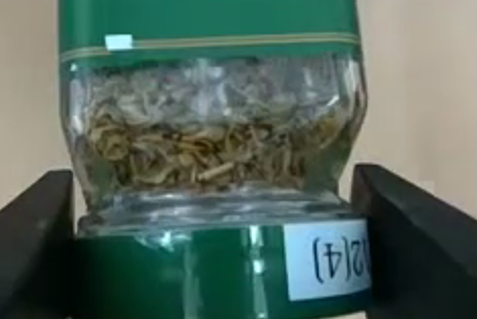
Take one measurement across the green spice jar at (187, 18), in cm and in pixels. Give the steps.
Actual size ~ 4.1 cm
Opposite edges: (60, 23), (356, 13)
Apparent size = sqrt((356 - 60)**2 + (23 - 13)**2) = 296 px
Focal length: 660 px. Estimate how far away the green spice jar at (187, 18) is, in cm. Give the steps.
Depth = focal length * actual size / apparent size = 660 * 4.1 / 296 = 9.1 cm
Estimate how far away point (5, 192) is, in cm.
18.5
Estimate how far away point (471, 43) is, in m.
0.24
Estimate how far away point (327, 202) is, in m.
0.09
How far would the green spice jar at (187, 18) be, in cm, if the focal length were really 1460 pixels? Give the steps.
Depth = focal length * actual size / apparent size = 1460 * 4.1 / 296 = 20.2 cm
